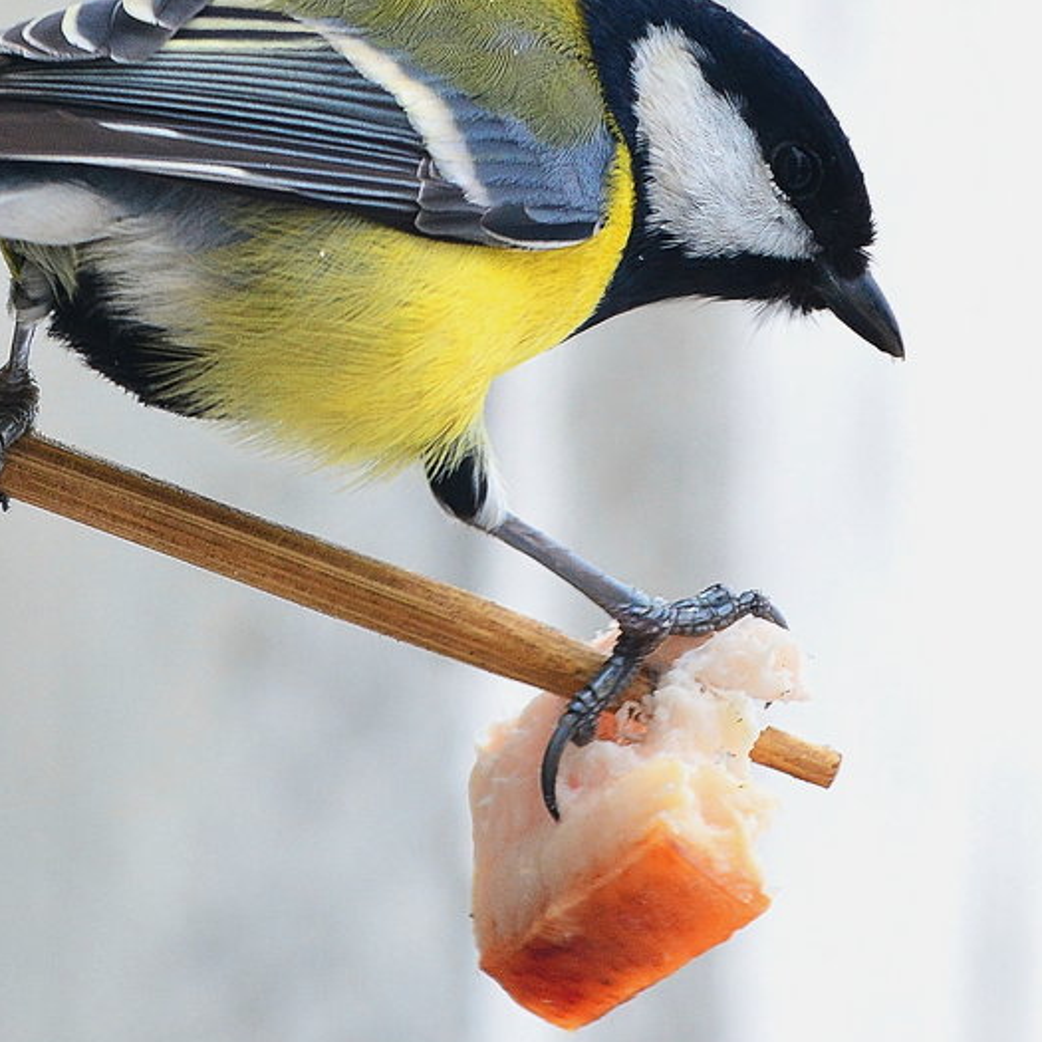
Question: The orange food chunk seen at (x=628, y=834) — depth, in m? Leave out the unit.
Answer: 0.281

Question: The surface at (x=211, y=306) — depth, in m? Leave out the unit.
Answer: 0.307

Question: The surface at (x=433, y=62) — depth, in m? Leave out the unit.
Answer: 0.333

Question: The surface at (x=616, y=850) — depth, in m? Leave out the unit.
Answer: 0.281

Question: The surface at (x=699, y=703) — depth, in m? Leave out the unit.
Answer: 0.298

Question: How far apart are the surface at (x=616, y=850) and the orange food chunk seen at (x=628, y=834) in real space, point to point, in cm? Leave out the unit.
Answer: 0.2

